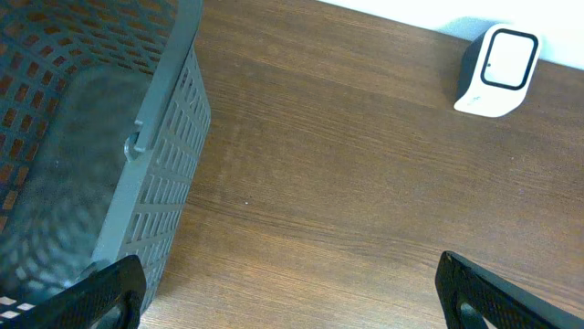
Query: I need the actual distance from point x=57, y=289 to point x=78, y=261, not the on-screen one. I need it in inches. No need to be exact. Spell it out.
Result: two inches
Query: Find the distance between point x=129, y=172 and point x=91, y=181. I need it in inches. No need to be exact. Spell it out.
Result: twelve inches
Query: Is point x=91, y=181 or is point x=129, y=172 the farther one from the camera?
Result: point x=91, y=181
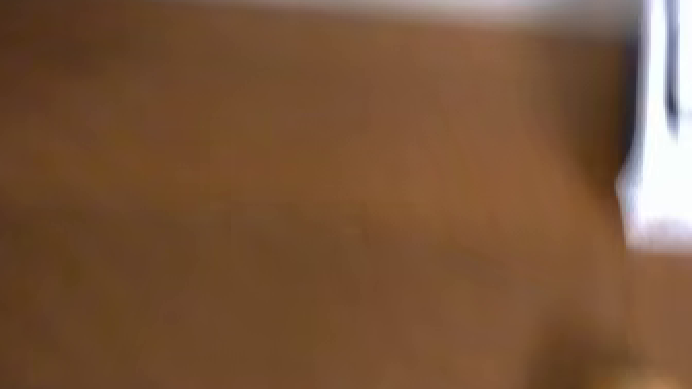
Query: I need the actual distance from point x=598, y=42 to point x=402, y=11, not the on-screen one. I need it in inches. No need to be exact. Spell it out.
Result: five inches
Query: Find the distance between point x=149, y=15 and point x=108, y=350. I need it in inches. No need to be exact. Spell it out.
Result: eight inches
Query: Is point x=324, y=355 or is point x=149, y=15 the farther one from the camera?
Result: point x=149, y=15
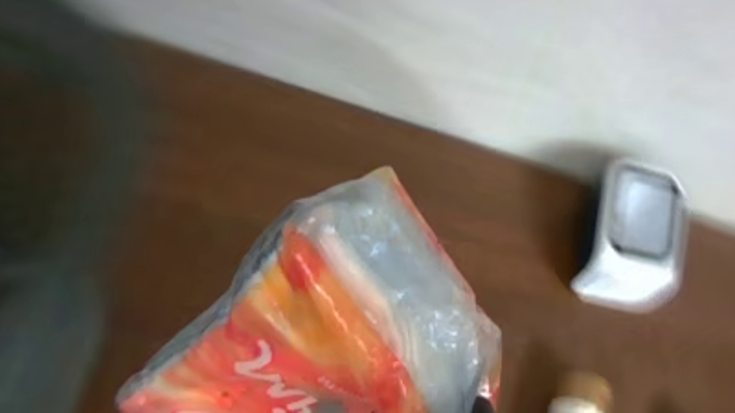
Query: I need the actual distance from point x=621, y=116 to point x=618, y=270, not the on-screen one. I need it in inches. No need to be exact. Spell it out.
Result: six inches
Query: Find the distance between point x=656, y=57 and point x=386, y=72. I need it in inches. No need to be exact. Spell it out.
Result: ten inches
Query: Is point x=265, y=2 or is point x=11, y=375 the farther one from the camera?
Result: point x=265, y=2
